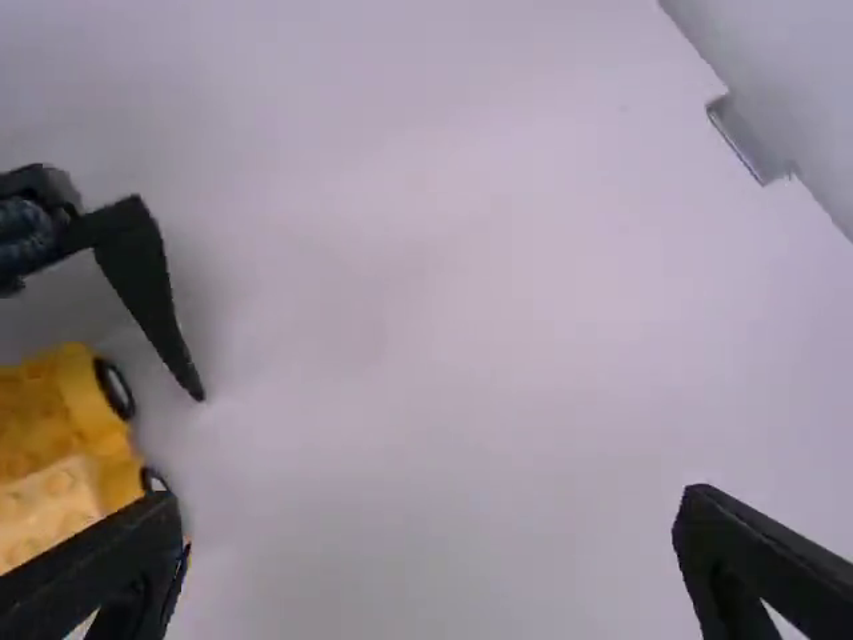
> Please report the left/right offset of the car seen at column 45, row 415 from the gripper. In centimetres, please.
left 14.4 cm
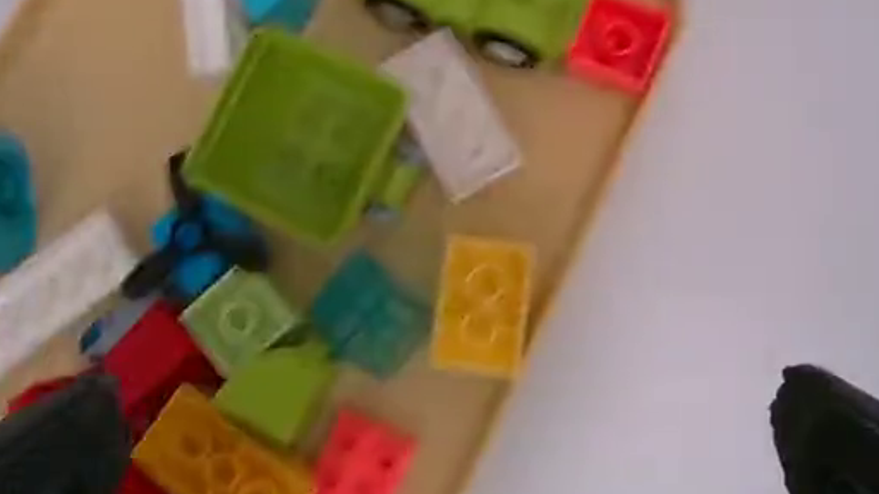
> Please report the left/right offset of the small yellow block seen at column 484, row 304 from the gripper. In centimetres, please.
right 1.3 cm
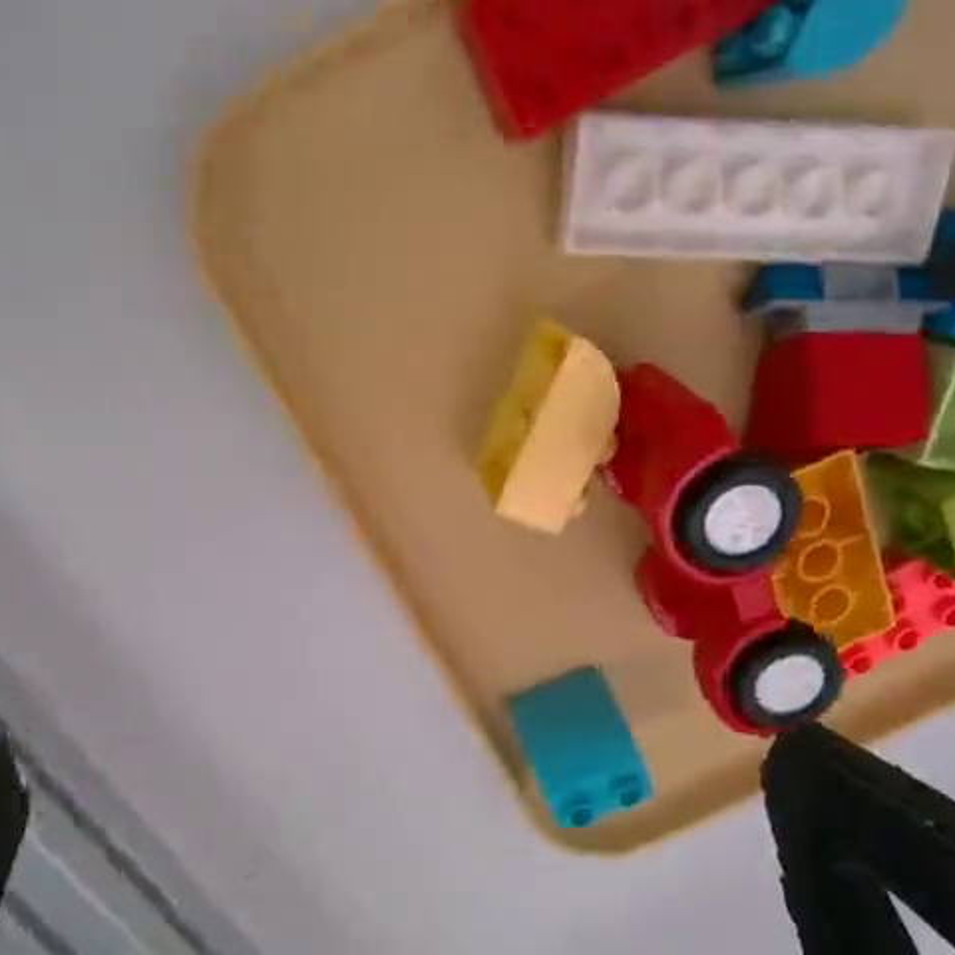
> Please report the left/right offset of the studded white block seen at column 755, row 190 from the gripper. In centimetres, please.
right 9.3 cm
